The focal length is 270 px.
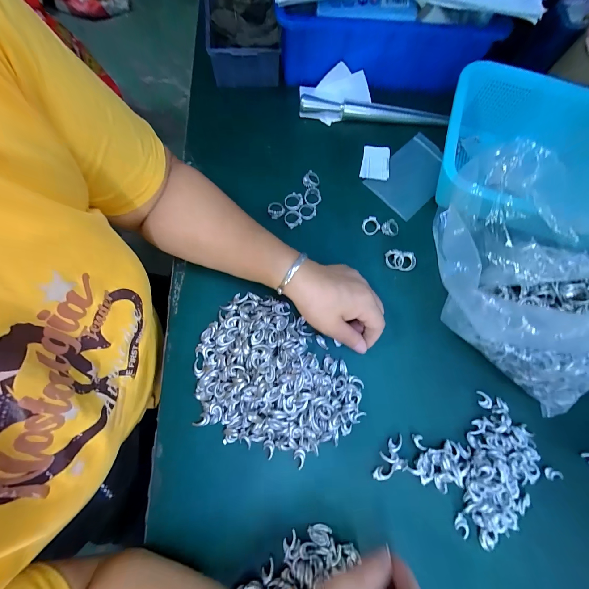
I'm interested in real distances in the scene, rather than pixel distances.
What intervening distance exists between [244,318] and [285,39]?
1.182 ft

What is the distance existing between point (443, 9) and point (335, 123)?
158 mm

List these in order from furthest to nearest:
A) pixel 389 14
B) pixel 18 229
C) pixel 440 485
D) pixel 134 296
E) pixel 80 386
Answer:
pixel 389 14, pixel 440 485, pixel 134 296, pixel 80 386, pixel 18 229

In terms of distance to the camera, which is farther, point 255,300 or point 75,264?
point 255,300

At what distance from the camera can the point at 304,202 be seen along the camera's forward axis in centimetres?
36.5

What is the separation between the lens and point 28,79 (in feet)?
0.469

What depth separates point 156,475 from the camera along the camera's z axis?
0.898 ft

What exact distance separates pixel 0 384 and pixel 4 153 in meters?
0.123

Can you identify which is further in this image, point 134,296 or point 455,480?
point 455,480

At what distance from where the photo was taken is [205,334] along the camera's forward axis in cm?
30.7

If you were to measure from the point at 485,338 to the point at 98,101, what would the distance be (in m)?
0.398

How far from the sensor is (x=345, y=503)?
0.898ft

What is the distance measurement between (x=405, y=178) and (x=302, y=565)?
45.6 centimetres

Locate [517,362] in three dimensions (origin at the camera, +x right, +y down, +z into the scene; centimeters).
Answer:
(23.1, 7.1, 28.2)

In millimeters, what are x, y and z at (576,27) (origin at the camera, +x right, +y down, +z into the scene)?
(366, -345, 368)

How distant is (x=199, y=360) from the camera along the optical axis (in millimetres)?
302

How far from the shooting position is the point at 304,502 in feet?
0.905

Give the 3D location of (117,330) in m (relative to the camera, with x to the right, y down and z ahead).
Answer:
(-0.150, 0.031, 0.229)

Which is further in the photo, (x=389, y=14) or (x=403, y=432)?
(x=389, y=14)

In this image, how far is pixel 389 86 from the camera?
1.371 feet

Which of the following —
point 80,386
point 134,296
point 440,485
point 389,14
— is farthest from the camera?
point 389,14

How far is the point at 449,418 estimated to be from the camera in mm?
306

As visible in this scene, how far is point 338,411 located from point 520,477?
21.0 centimetres
